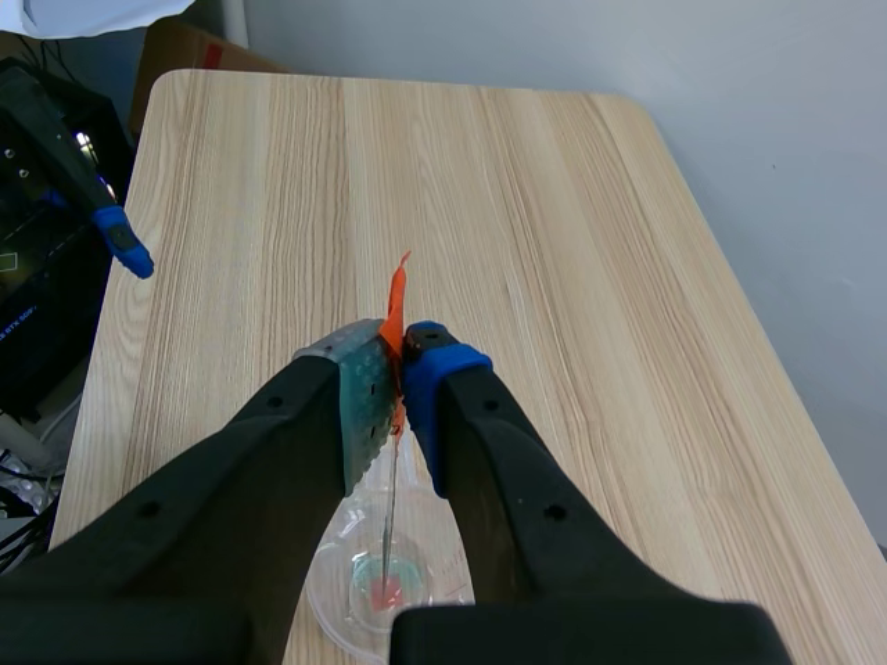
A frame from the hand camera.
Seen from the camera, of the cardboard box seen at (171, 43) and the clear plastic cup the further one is the cardboard box.
